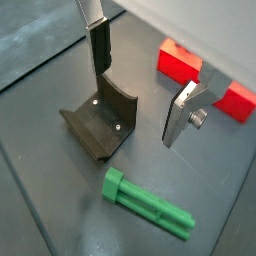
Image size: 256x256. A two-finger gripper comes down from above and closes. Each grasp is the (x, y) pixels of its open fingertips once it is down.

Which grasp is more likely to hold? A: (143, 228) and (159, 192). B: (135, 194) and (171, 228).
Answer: A

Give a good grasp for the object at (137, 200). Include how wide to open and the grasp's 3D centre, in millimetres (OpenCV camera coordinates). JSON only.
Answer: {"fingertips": [[142, 226], [150, 189]], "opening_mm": 49, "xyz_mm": [37, 101, 265]}

